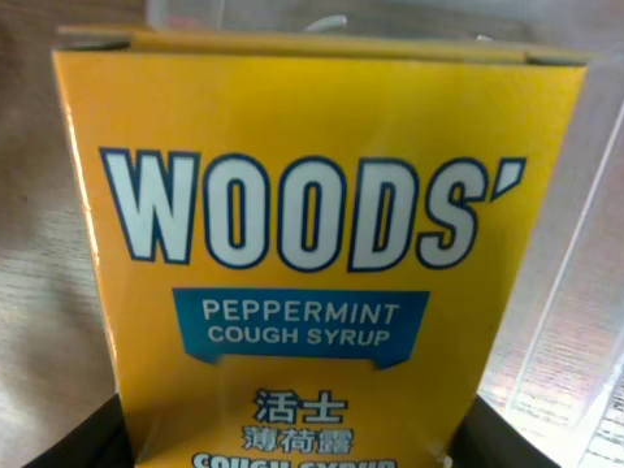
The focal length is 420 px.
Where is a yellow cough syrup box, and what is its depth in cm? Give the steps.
Location: (315, 247)
Edges: (91, 246), (519, 263)
Apparent size = √((519 - 91)² + (263 - 246)²) = 428 px
Actual size ≈ 5.5 cm
Depth = focal length × actual size / apparent size = 420 × 5.5 / 428 = 5.4 cm
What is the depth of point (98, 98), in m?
0.04
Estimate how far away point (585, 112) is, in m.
0.17
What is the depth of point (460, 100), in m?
0.04
